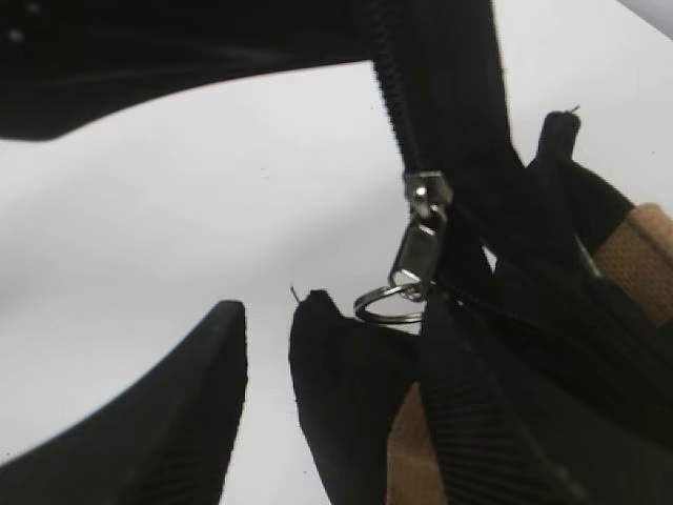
Question: How does the arm need to move the fingertips, in the gripper frame, to reach the zip track located at (394, 95), in metres? A rough figure will do.
Answer: right by 0.01; up by 0.06; forward by 0.00

